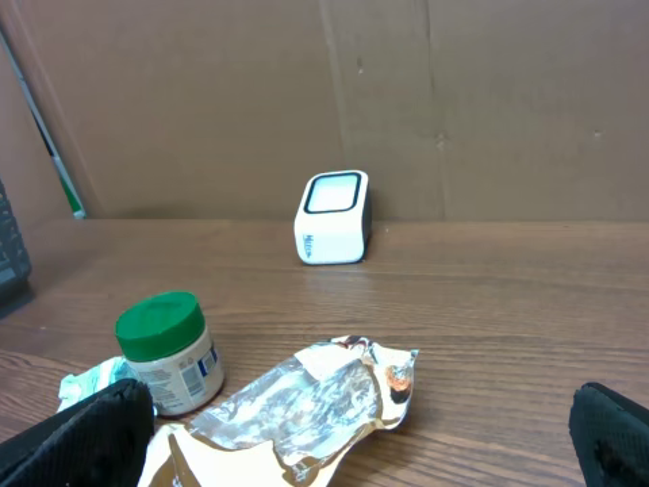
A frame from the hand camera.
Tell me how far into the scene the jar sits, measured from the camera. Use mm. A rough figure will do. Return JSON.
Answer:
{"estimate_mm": 328}
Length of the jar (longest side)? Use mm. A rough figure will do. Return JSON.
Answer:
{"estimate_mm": 99}
